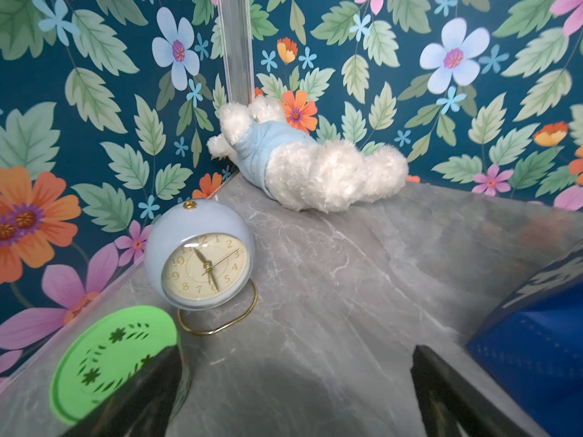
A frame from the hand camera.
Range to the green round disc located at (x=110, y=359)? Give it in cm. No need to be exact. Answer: About 16 cm
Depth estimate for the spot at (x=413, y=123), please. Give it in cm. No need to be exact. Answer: About 41 cm
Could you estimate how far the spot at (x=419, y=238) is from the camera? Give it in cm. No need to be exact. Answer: About 32 cm
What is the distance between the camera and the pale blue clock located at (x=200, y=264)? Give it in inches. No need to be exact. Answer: About 8 in
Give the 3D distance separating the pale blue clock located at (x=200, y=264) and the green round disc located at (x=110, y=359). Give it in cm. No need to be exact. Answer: About 8 cm
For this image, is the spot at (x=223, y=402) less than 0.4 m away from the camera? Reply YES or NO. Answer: YES
